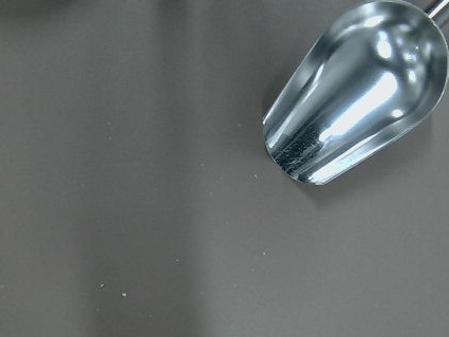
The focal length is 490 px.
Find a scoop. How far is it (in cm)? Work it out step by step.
Pixel: (372, 78)
Endpoints: (336, 21), (433, 108)
Size in pixels = √((433 - 336)² + (108 - 21)²) = 130 px
Real size ≈ 9.4 cm
Distance = focal length · real size / size in pixels = 490 · 9.4 / 130 = 35.4 cm
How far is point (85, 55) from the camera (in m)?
0.393
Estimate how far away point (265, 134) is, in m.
0.377
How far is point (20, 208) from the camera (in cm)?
39.6
